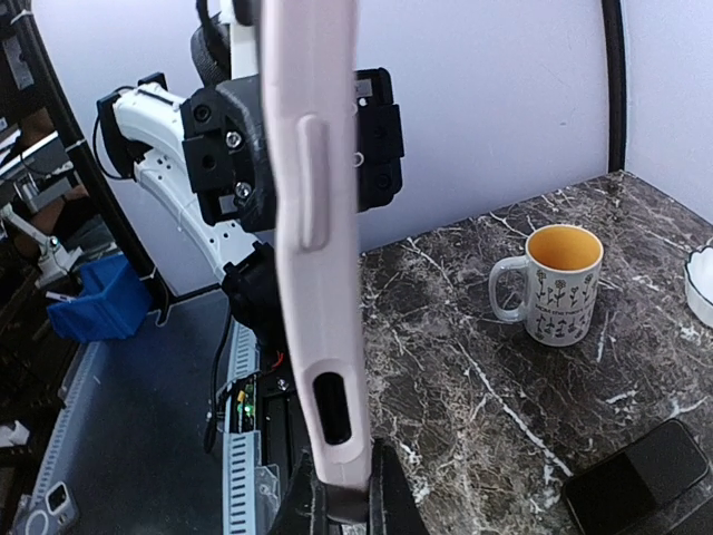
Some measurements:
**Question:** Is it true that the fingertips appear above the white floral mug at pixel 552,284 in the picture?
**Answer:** No.

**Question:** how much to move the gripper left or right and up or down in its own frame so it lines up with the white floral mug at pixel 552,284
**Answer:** Move the gripper 8.1 inches to the right and 3.0 inches down.

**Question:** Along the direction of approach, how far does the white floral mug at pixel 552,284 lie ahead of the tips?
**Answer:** Around 9.7 inches to go.

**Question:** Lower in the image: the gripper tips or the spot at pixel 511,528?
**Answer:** In the image, the spot at pixel 511,528 appears lower than the gripper tips.

